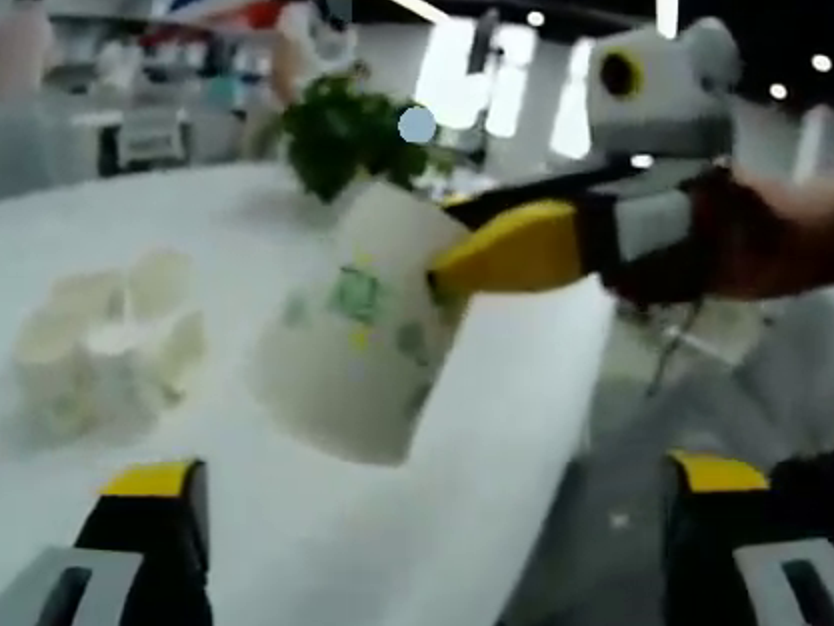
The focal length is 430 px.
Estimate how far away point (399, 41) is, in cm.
539.1
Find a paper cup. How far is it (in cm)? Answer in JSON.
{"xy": [347, 365], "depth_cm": 12.7}
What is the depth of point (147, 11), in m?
3.371
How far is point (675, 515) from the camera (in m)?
0.076
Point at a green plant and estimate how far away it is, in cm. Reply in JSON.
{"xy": [343, 129], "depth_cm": 73.4}
